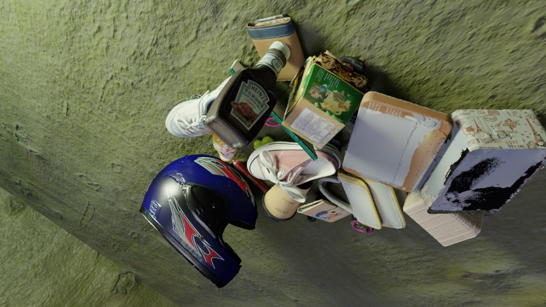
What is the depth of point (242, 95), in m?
0.575
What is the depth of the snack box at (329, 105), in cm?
63.3
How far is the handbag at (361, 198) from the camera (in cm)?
83.1
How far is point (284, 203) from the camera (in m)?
0.887
